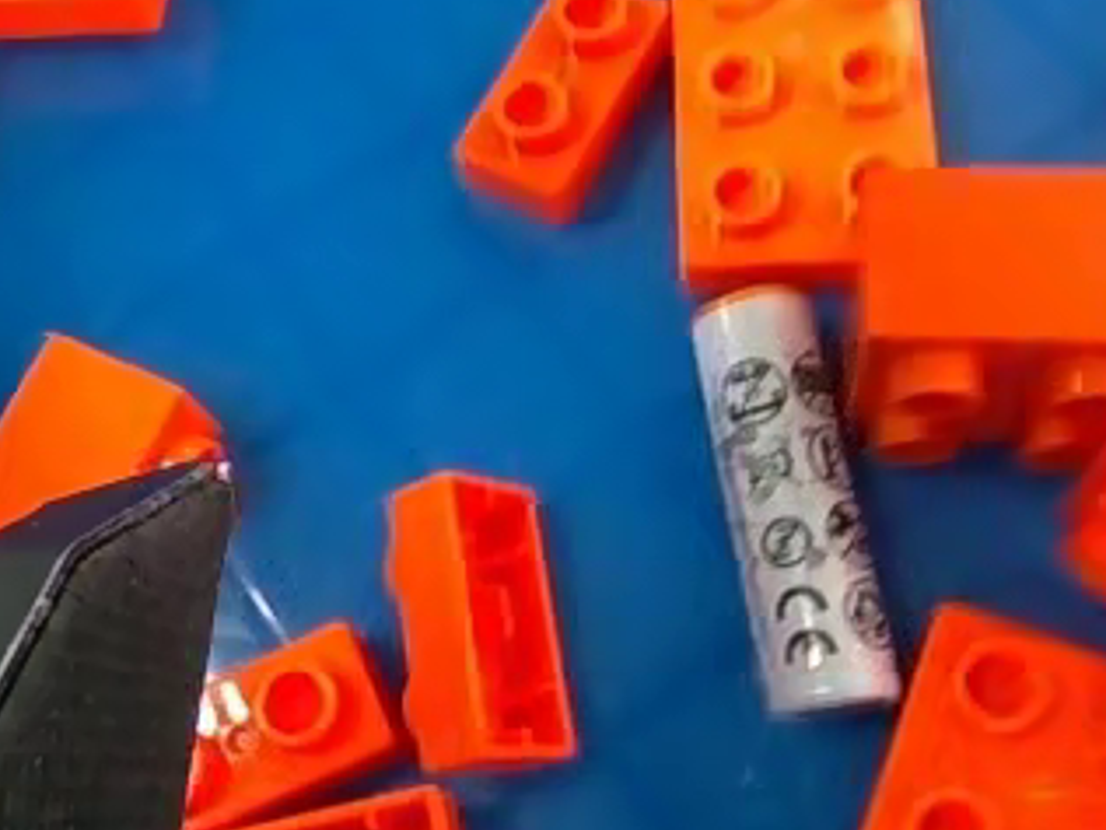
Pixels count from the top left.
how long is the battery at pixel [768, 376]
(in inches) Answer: 1.8
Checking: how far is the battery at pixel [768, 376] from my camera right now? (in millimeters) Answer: 149
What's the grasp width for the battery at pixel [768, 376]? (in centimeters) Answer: 1.3
